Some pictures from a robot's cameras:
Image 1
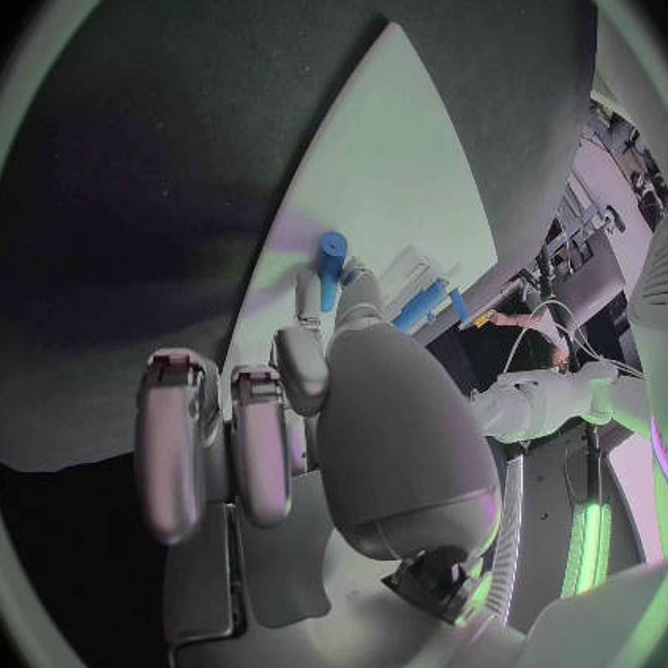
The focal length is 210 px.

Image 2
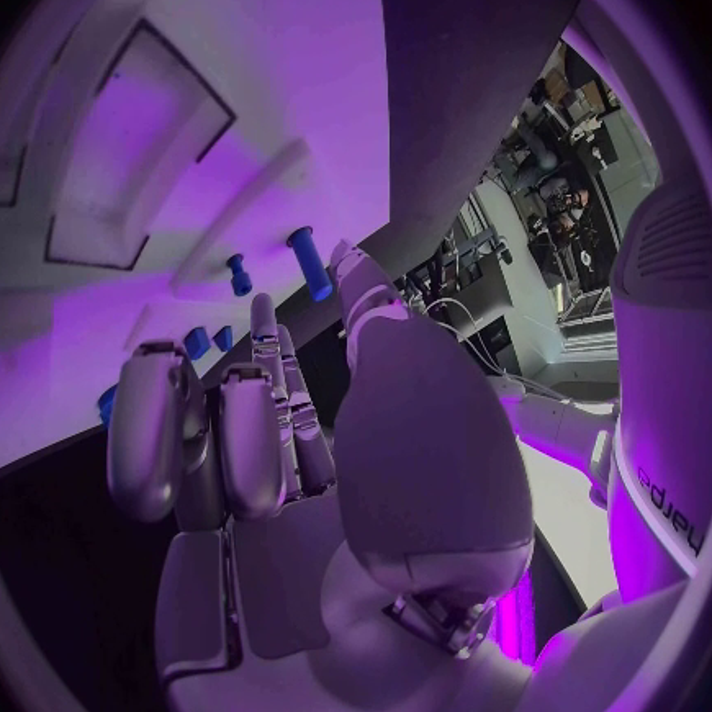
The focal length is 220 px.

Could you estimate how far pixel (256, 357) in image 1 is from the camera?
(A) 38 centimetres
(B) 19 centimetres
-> (B)
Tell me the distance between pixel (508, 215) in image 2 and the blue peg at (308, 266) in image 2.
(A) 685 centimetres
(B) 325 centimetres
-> (B)
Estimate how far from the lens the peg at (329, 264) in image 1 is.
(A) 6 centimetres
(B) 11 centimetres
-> (B)
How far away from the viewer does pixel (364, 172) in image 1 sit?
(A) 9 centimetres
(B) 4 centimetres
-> (A)
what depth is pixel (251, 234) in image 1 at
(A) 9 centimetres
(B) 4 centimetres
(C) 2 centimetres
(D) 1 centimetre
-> (A)
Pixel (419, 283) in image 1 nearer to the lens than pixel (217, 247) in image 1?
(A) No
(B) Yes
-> (A)
